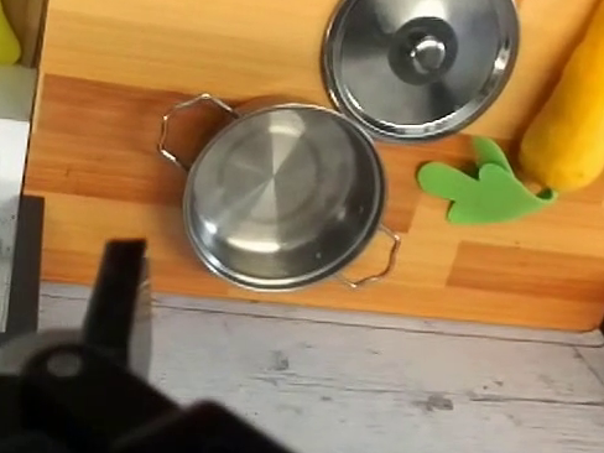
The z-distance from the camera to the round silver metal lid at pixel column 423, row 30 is 43.3 cm.
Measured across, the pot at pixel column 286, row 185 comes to 9.8 cm.
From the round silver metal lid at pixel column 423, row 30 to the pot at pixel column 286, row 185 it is 10.1 cm.
